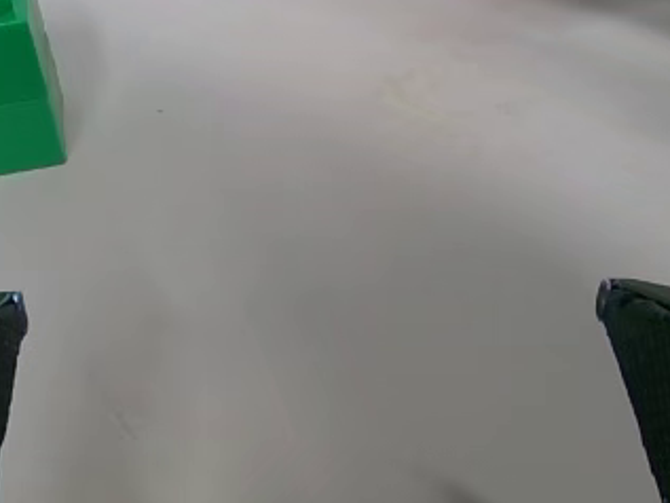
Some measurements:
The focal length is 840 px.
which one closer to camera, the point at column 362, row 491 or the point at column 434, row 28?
The point at column 362, row 491.
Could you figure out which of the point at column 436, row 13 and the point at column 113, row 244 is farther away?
The point at column 436, row 13.
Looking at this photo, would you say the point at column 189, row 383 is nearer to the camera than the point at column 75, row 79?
Yes.
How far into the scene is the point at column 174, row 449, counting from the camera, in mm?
135 mm.
